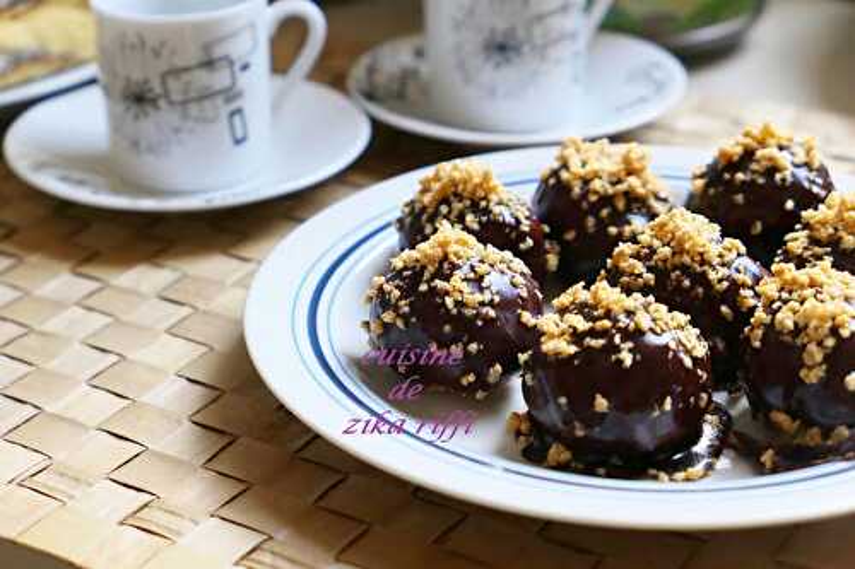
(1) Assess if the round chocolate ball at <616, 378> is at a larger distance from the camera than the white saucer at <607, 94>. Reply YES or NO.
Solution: NO
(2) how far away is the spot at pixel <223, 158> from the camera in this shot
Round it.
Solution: Measured from the camera, the spot at pixel <223, 158> is 60 cm away.
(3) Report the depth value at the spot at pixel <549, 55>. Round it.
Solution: The camera's distance to the spot at pixel <549, 55> comes out to 64 cm.
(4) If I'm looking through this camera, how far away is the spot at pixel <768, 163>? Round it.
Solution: The spot at pixel <768, 163> lies at roughly 53 cm from the camera.
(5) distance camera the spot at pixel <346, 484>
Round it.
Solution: The camera is separated from the spot at pixel <346, 484> by 47 cm.
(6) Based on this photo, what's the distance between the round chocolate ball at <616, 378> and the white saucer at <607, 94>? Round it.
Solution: The round chocolate ball at <616, 378> and the white saucer at <607, 94> sit about 25 cm from each other.
